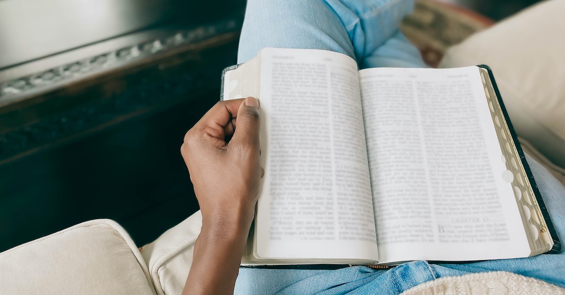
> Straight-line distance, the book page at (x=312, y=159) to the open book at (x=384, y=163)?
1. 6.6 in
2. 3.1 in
2.
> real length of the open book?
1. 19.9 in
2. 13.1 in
2.
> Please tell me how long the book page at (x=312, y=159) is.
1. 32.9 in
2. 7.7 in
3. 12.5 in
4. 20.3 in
2.
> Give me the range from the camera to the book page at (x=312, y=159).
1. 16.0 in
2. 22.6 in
1.
